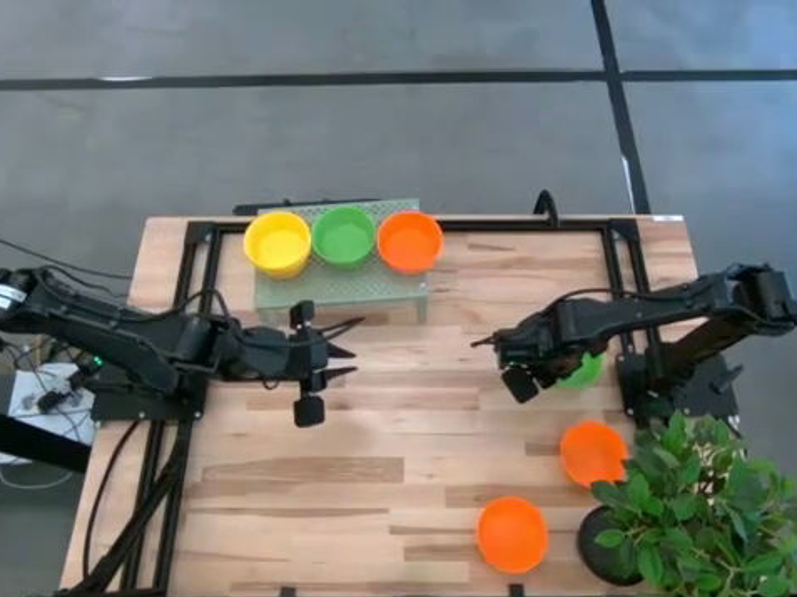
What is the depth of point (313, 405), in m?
0.759
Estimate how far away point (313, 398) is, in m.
0.762
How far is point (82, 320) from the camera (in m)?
0.672
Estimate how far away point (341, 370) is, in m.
0.822
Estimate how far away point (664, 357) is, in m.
0.895
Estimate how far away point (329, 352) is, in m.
0.820
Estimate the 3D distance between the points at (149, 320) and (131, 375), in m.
0.248
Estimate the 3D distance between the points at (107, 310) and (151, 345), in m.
0.073
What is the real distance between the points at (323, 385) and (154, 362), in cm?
31.8
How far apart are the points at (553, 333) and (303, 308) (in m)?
0.369
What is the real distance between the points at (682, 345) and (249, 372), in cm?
66.5
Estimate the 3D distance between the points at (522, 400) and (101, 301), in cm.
64.9
